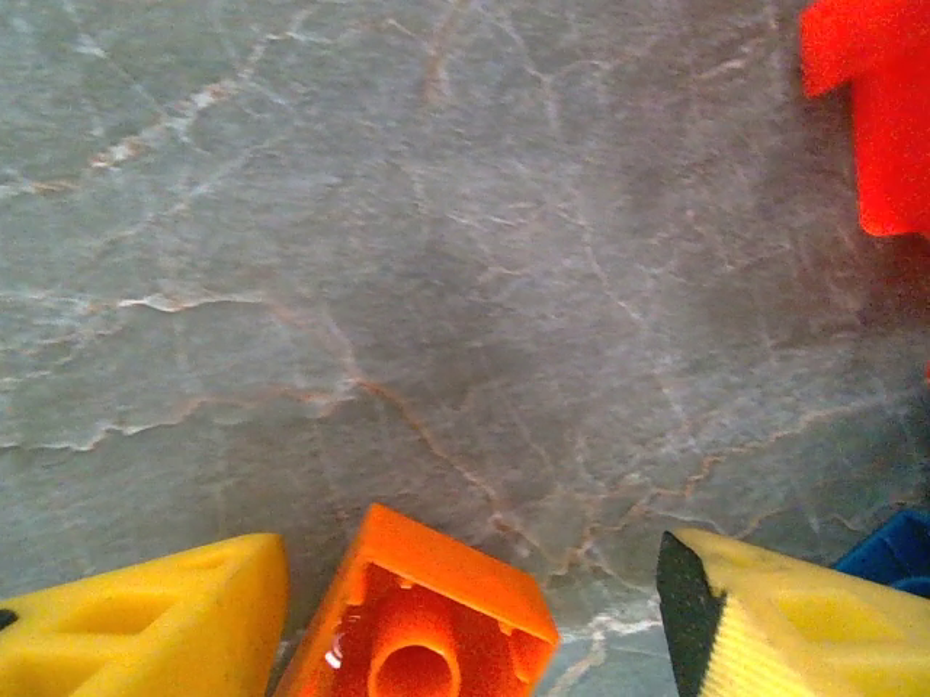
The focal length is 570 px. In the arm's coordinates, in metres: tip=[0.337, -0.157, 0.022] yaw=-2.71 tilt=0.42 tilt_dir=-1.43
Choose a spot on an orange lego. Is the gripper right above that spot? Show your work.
Orange lego: at (422, 616)
Going straight down, the gripper lands at: (465, 561)
Gap right in the picture ≈ -0.007 m
Gap up in the picture ≈ -0.003 m
Picture right, in the arm's axes = (cos(yaw), sin(yaw)) = (cos(-2.71), sin(-2.71)) = (-0.908, -0.418)
Picture up, in the arm's axes = (-sin(yaw), cos(yaw)) = (0.418, -0.908)
Move = gap right · picture right + gap up · picture up = -0.007 · (-0.908, -0.418) + (-0.003) · (0.418, -0.908) = (0.005, 0.006) m
Target = tip + move = (0.337, -0.157) + (0.005, 0.006) = (0.342, -0.151) m
Distance to move = √(0.005² + 0.006²) = 0.008 m
Lined up (within 0.02 m)? 0.008 < 0.02, so yes
